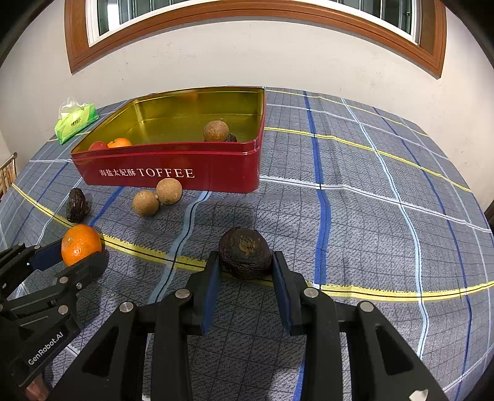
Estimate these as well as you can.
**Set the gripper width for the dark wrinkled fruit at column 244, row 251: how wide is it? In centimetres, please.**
About 3.0 centimeters.

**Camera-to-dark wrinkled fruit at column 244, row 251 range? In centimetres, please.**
About 11.1 centimeters.

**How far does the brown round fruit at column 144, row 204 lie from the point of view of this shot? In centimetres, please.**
About 13.9 centimeters.

